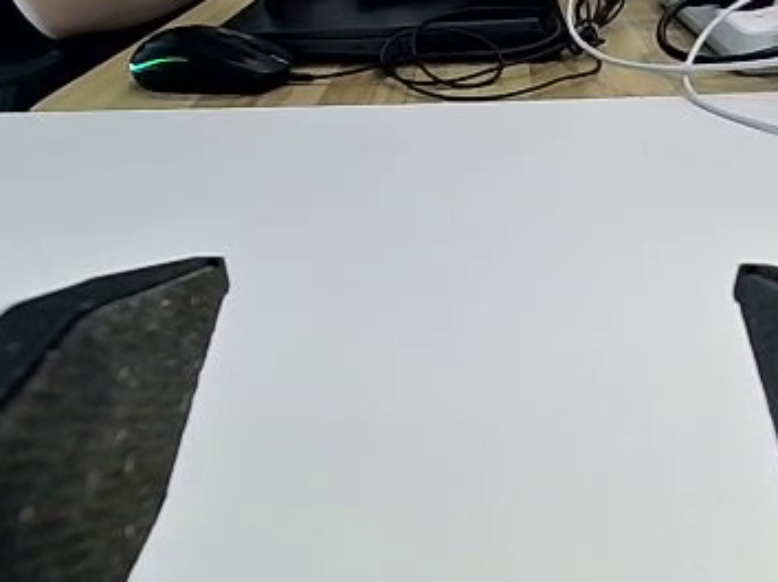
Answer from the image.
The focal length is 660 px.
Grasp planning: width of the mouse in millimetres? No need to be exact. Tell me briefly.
The mouse: about 50 mm.
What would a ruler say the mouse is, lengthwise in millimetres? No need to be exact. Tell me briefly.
Roughly 116 mm at its longest.
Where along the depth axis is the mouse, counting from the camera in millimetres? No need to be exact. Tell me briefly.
Looks like 467 mm.
